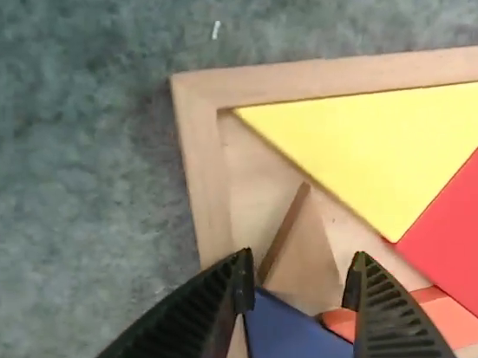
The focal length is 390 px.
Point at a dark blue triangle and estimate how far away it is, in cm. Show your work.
Position in the image: (291, 348)
Edge pixels: (248, 348), (340, 337)
Size in pixels = √((340 − 248)² + (348 − 337)²) = 93 px
Actual size ≈ 3.4 cm
Distance = focal length × actual size / size in pixels = 390 × 3.4 / 93 = 14.3 cm
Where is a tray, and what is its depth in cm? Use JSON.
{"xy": [194, 166], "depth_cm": 11.1}
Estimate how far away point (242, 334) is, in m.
0.134
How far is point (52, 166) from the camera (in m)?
0.107
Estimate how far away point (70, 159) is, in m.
0.108
